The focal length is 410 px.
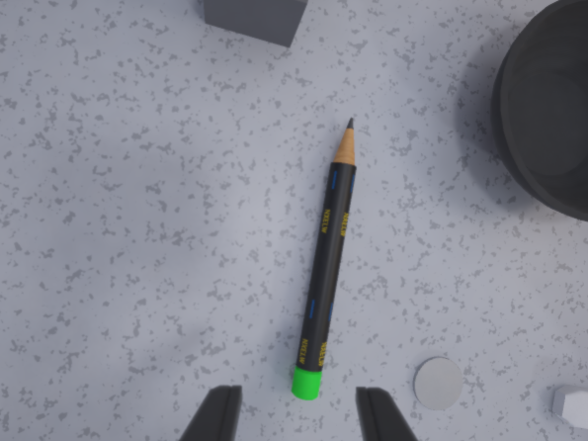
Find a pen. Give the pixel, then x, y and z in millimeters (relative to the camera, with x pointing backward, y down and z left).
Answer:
[325, 270], at (-159, 19, -12)

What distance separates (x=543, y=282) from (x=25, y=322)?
0.704 ft

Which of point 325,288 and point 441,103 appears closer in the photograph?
point 325,288

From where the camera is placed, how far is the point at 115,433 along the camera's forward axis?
0.509 feet

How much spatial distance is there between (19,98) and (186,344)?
111mm

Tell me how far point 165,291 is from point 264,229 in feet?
0.148

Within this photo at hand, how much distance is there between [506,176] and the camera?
185mm

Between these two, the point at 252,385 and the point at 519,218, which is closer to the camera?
the point at 252,385

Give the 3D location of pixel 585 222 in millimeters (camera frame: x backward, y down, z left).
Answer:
(-192, 1, -135)

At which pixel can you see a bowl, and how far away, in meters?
(556, 107), 0.185 meters

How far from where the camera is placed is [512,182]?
18.5 centimetres

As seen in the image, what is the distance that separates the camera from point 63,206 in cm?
15.2

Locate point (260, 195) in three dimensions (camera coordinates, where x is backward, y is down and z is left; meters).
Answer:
(-0.165, -0.010, 0.014)

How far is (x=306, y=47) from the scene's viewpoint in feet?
0.553

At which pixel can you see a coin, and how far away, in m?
[438,383], 0.176 m

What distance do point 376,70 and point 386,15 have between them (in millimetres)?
25

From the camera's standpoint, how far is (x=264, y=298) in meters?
0.165

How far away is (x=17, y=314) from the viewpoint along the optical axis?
149 millimetres

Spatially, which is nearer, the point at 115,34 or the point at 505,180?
the point at 115,34

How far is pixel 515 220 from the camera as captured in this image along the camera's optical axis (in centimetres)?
18.5
